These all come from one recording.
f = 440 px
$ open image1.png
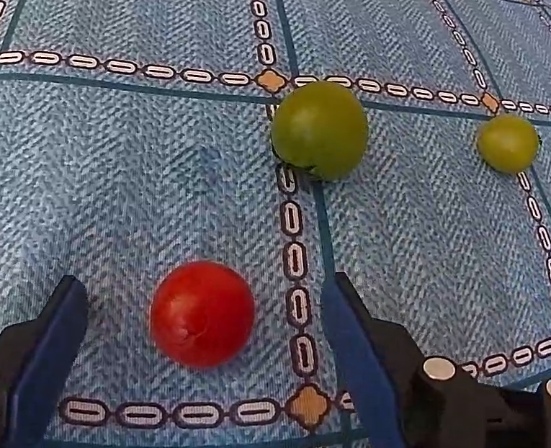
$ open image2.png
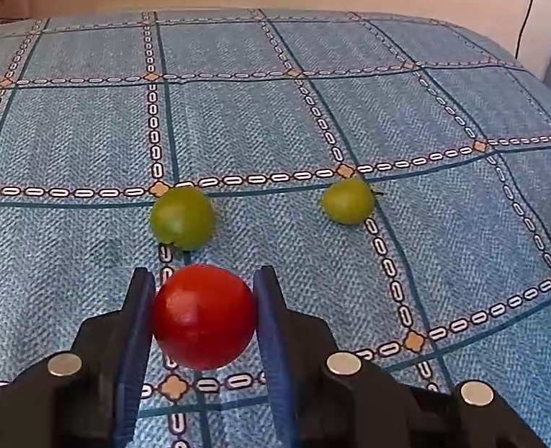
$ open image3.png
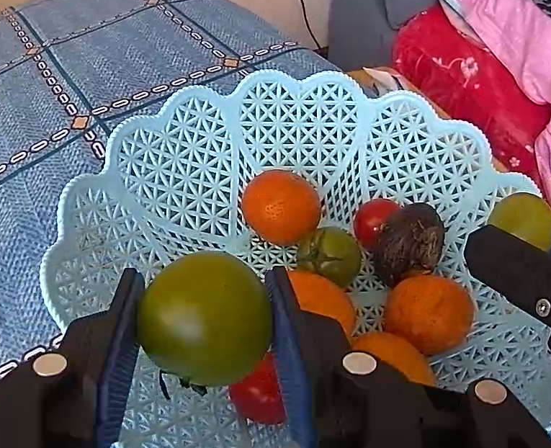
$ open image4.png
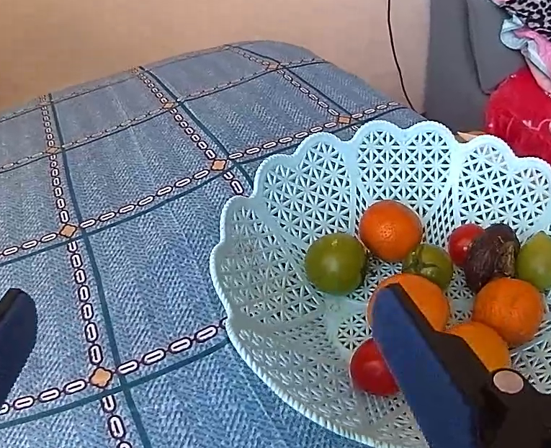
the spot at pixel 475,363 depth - 0.08 m
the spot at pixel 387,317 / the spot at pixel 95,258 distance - 0.23 m
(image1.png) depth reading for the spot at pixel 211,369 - 0.12 m
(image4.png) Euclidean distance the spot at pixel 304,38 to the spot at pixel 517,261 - 1.21 m
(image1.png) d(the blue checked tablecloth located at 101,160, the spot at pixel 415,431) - 0.12 m
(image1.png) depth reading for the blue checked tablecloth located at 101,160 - 0.14 m
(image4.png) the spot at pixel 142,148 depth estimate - 0.38 m
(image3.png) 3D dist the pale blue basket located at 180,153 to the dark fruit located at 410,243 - 0.12 m
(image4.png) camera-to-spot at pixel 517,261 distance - 0.22 m
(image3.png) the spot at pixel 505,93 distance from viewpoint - 1.12 m
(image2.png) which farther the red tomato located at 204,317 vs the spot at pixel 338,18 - the spot at pixel 338,18
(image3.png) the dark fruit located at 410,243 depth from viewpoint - 0.20 m
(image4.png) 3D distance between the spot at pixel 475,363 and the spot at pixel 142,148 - 0.35 m
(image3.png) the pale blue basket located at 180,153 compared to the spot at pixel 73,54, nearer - the pale blue basket located at 180,153
